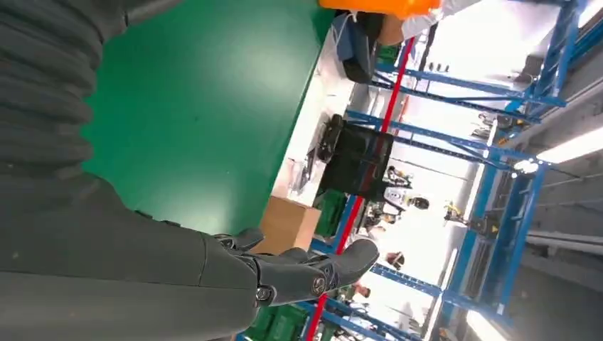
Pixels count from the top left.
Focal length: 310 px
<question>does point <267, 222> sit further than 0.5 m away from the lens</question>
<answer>yes</answer>
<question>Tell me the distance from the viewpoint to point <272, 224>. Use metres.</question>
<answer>0.867 m</answer>
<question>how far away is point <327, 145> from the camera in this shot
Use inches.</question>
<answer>45.7 in</answer>
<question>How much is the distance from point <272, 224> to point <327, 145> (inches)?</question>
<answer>16.7 in</answer>
